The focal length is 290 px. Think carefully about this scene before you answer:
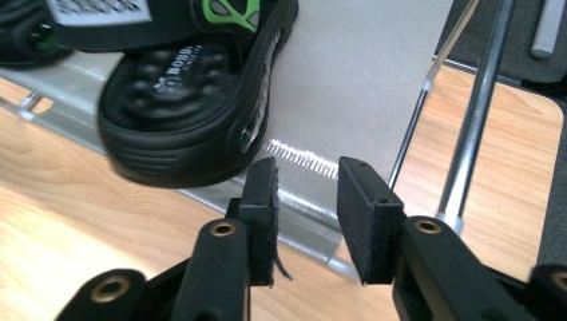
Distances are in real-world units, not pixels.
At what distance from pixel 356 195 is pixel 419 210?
263mm

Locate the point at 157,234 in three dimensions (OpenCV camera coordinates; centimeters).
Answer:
(-13.9, 8.2, 32.1)

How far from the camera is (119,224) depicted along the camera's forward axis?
12.91 inches

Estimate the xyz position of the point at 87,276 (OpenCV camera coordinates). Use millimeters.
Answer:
(-209, 124, 309)

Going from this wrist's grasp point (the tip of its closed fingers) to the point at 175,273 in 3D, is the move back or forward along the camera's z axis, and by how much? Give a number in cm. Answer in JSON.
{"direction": "back", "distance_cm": 4.6}

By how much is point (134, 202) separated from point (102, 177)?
5.7 cm

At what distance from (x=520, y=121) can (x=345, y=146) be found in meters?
0.32

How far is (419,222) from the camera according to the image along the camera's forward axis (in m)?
0.07

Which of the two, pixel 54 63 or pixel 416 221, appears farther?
pixel 54 63

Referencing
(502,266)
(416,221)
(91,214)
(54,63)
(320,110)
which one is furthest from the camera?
(91,214)

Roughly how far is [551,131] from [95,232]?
53.2 centimetres

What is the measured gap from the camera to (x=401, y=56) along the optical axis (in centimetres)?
16.3

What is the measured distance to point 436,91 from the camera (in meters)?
0.36

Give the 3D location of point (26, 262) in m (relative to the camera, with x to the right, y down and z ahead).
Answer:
(-0.283, 0.113, 0.319)

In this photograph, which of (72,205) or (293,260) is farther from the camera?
(72,205)

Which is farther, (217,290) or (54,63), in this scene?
(54,63)

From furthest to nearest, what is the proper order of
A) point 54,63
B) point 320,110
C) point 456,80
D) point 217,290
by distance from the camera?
point 456,80, point 54,63, point 320,110, point 217,290

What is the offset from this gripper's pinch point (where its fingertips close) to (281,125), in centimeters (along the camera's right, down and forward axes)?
(-1.0, -2.5, 3.7)

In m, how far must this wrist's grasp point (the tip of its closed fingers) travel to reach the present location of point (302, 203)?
0.02

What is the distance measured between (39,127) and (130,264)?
0.776ft

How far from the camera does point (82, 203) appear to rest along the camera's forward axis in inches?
13.39

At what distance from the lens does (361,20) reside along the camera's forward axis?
17.6cm

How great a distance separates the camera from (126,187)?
0.34 m

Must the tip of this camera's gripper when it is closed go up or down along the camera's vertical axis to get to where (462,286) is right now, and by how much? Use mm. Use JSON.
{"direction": "down", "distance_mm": 16}

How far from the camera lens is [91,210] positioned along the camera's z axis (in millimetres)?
337

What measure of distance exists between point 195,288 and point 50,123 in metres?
0.45

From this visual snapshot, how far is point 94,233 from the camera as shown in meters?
0.33
